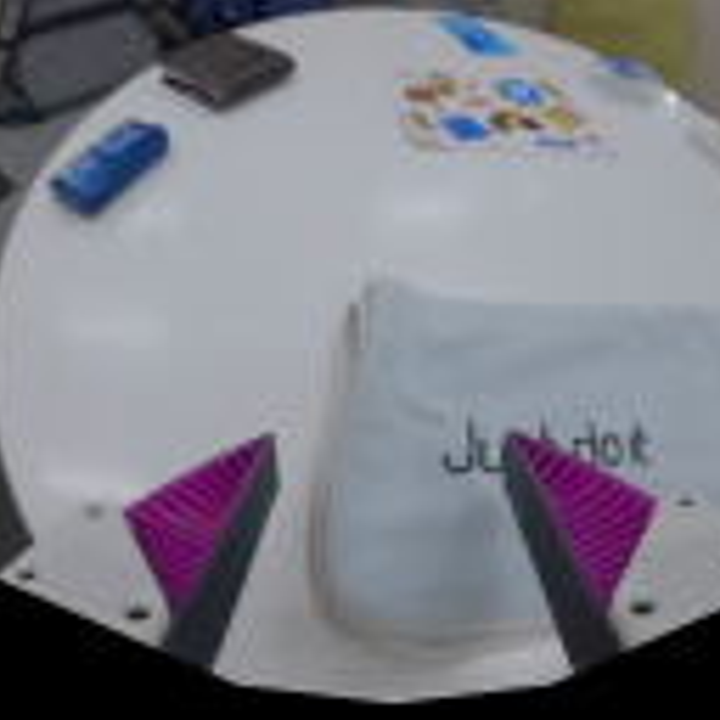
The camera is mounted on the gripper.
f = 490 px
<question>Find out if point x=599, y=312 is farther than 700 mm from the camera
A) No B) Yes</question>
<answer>A</answer>
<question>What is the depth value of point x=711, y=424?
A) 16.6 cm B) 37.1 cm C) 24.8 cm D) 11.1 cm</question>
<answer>C</answer>
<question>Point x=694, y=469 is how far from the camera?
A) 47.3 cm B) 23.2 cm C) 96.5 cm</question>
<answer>B</answer>
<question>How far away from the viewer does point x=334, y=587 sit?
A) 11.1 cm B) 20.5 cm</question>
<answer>B</answer>
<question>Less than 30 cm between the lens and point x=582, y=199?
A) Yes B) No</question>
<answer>B</answer>
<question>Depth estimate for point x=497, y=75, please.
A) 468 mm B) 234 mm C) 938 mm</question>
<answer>A</answer>
